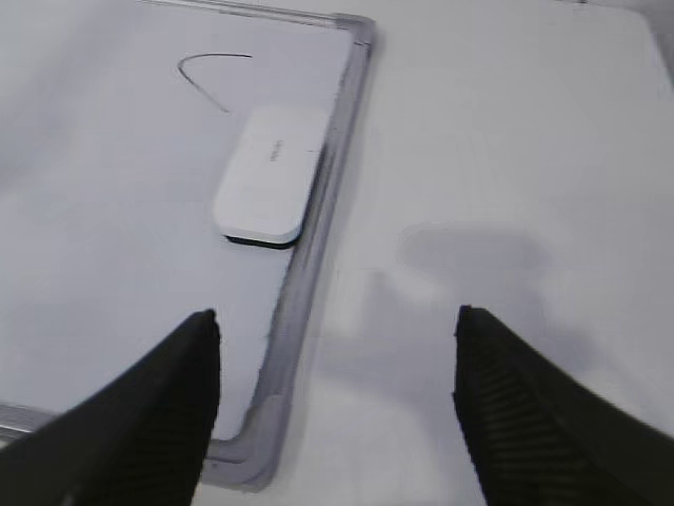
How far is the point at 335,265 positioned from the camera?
371mm

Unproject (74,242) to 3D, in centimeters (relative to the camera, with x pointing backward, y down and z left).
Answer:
(-36.2, 0.6, 18.4)

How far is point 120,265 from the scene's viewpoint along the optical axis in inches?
13.90

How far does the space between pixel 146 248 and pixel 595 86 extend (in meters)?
0.433

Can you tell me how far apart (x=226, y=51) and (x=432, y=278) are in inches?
12.09

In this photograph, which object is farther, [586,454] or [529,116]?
[529,116]

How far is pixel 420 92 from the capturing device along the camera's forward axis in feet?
1.601

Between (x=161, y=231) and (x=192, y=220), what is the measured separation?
2.2cm

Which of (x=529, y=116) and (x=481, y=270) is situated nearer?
(x=481, y=270)

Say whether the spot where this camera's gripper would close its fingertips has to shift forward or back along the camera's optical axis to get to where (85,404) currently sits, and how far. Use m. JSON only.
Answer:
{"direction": "back", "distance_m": 0.040}

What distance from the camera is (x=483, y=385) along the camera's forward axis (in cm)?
10.0

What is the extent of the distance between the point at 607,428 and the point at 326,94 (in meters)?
0.432

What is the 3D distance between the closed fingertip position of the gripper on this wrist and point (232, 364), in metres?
0.208

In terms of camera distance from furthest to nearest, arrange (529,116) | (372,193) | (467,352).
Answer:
(529,116)
(372,193)
(467,352)

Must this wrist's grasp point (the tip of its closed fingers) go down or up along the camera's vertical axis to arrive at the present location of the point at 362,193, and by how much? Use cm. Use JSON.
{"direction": "up", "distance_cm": 5.8}

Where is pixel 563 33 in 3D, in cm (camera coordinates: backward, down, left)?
(-55.6, -21.4, -23.9)

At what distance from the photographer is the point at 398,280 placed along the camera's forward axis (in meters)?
0.364

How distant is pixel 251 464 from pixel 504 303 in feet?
0.639

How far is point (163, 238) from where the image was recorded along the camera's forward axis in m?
0.368

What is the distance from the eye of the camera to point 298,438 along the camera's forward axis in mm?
300

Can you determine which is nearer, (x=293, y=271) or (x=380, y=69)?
(x=293, y=271)

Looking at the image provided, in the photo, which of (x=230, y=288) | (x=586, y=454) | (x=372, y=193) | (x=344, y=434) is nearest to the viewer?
(x=586, y=454)

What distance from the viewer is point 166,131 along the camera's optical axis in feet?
1.426

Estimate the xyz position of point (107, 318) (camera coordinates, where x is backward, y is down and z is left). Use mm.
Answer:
(-328, 54, 146)

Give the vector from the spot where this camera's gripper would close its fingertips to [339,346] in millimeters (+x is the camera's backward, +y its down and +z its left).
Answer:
(-213, 47, -1)

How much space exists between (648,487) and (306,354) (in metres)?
0.283

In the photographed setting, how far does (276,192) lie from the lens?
359mm
